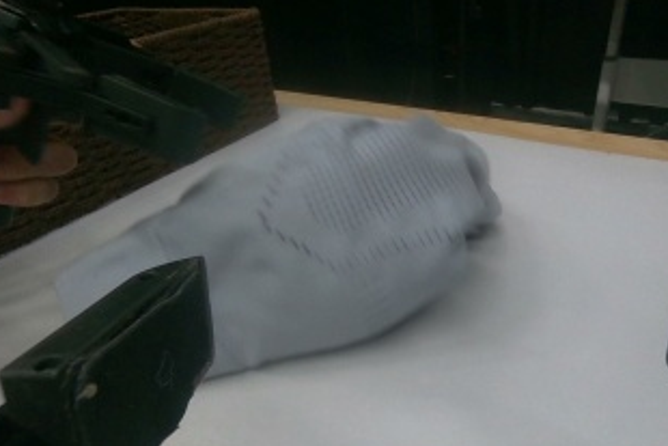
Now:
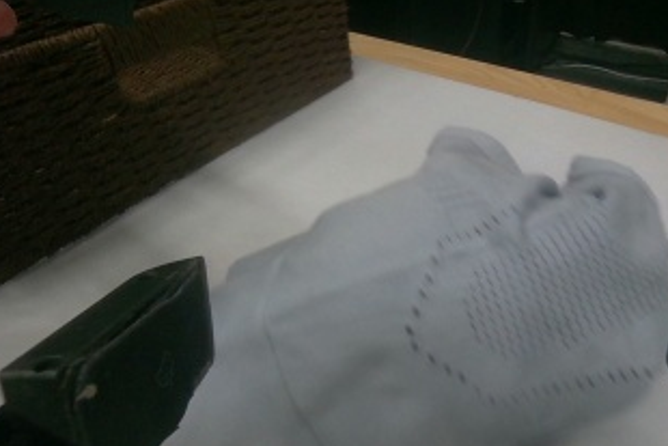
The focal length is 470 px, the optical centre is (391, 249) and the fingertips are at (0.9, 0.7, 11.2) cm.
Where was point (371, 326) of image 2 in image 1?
[233, 214]
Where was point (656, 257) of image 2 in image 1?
[452, 159]
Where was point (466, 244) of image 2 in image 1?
[305, 153]
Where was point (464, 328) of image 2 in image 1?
[304, 210]
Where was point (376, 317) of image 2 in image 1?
[236, 207]
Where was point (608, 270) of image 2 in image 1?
[412, 164]
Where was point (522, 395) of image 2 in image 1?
[355, 260]
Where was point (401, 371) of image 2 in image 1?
[258, 248]
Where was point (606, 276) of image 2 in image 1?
[410, 168]
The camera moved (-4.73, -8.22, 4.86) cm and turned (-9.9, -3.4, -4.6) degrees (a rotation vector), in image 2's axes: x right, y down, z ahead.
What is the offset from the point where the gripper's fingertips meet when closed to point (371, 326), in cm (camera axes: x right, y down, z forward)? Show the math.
Match in image 1: (233, 214)
Lens distortion: small
Without the rotation = (233, 214) rotated by (9.9, 3.4, 4.6) degrees = (266, 120)
Shift in y = 120 - 326 = -206 px
Pixels from centre = 120 - 249 = -129 px
Depth = (focal length · move down - pixels from centre · move ahead) / shift = (470 · (-8.22) - (-129) · 4.86) / (-206) = (-3863.4 - (-626.94)) / (-206) = -3236.46 / (-206) = 15.7 cm
Right of the camera = (x - centre x) · depth / focal length = (371 - 391) · 15.7 / 470 = -0.7 cm
Down from the camera = (y - centre y) · depth / focal length = (326 - 249) · 15.7 / 470 = 2.6 cm
From the fingertips = (right, down, depth) - fingertips = (-0.7, 2.6, 15.7) - (0.9, 0.7, 11.2) = (-1.6, 1.9, 4.5) cm
Between the fingers? no
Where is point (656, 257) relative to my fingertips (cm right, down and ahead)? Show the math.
Match in image 1: (452, 159)
Lens distortion: small
Without the rotation = (452, 159) rotated by (9.9, 3.4, 4.6) degrees = (495, 76)
Shift in y = 76 - 257 = -181 px
Pixels from centre = 76 - 249 = -173 px
Depth = (focal length · move down - pixels from centre · move ahead) / shift = (470 · (-8.22) - (-173) · 4.86) / (-181) = (-3863.4 - (-840.78)) / (-181) = -3022.62 / (-181) = 16.7 cm
Right of the camera = (x - centre x) · depth / focal length = (656 - 391) · 16.7 / 470 = 9.4 cm
Down from the camera = (y - centre y) · depth / focal length = (257 - 249) · 16.7 / 470 = 0.3 cm
From the fingertips = (right, down, depth) - fingertips = (9.4, 0.3, 16.7) - (0.9, 0.7, 11.2) = (8.5, -0.4, 5.5) cm
Between the fingers? no
